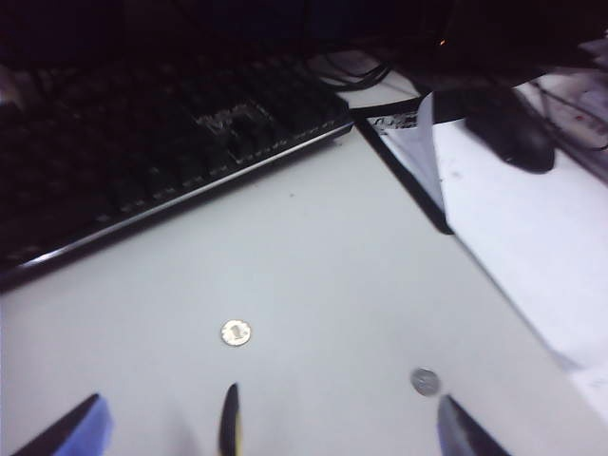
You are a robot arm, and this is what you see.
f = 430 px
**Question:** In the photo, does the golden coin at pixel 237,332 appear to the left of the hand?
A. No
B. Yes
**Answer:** B.

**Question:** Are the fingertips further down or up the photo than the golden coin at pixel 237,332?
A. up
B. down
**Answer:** B.

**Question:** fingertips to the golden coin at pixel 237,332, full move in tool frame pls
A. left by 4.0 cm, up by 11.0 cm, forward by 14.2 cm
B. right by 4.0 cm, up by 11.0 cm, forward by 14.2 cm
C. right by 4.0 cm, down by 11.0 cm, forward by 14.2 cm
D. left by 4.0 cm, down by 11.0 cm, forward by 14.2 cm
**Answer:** D.

